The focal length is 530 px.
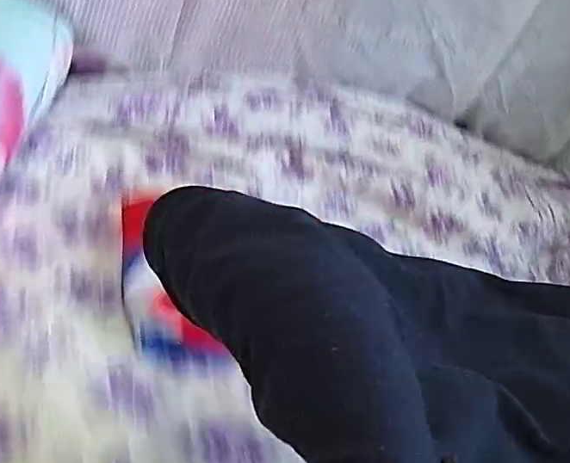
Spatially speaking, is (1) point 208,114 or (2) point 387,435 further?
(1) point 208,114

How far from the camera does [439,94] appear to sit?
0.775m

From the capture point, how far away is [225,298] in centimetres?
14.2

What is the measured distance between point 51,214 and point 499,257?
1.973 ft

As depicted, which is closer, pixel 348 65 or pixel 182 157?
pixel 182 157

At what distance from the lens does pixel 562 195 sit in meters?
0.855

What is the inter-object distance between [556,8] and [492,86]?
181 mm

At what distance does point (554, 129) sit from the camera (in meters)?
0.869

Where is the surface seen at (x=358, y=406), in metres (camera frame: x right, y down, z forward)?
(0.014, 0.033, 0.097)

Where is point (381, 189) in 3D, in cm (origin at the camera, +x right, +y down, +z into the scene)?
(12.7, -5.7, 70.6)

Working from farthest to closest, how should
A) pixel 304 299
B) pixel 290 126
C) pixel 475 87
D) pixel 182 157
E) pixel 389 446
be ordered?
pixel 475 87 > pixel 290 126 > pixel 182 157 > pixel 304 299 > pixel 389 446

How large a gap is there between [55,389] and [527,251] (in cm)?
70.2

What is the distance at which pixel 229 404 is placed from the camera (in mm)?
351

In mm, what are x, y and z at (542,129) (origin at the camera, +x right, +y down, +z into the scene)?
(448, -201, 863)

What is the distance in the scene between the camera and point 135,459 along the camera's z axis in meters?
0.282

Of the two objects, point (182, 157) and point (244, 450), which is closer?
point (244, 450)

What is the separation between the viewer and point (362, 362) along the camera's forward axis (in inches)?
4.12

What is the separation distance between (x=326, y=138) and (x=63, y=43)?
374 millimetres

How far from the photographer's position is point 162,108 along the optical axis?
2.084 feet

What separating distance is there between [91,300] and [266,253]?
0.934 ft

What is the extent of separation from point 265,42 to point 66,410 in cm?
55.4

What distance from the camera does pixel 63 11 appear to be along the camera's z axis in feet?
2.012

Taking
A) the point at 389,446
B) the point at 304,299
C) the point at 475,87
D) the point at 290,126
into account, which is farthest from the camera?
the point at 475,87
